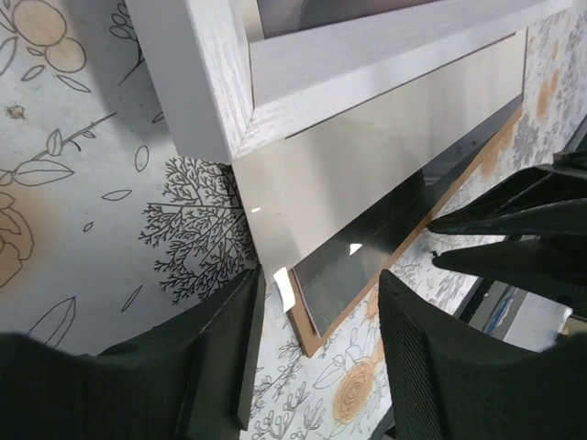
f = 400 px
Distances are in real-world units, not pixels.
Straight-line distance, point (160, 320) to point (88, 69): 76 millimetres.
The actual distance between point (364, 298) and point (293, 251) is close to 72 millimetres.
The vector from point (304, 69) to point (98, 110) has a length of 56 millimetres.
